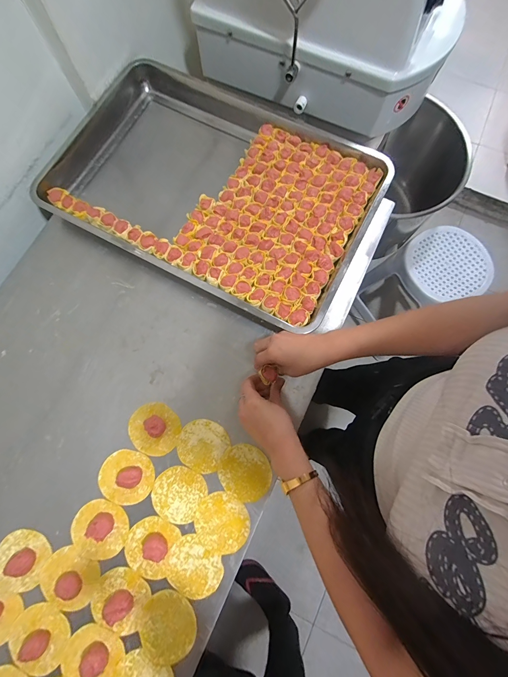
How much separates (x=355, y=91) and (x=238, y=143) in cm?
26.3

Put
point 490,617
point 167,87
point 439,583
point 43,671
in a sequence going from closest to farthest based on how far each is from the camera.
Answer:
point 490,617 < point 439,583 < point 43,671 < point 167,87

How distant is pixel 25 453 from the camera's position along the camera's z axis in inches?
18.89

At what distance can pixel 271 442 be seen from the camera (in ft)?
1.349

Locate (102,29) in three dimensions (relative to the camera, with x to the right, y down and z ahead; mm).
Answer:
(-284, -579, 546)

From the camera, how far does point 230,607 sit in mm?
1034

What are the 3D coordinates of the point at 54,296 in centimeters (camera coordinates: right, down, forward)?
(-37.4, -7.9, 54.5)

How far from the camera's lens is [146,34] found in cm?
61.9

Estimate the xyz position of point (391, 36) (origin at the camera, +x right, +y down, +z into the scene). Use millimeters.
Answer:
(248, -544, 524)

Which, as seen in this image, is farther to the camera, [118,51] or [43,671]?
[118,51]

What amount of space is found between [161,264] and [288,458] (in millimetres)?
375

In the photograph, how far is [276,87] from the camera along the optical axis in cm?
67.7

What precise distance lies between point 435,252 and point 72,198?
1009 mm

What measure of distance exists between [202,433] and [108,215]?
1.429 feet

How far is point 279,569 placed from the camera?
111.4 cm

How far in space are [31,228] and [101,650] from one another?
727mm

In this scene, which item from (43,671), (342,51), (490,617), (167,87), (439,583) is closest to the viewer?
(490,617)

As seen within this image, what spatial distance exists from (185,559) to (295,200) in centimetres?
63.5

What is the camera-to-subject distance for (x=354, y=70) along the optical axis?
22.71 inches

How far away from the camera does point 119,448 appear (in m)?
0.477

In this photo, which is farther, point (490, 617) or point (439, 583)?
point (439, 583)

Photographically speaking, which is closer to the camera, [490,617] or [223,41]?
[490,617]

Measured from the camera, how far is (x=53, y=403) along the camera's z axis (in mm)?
498
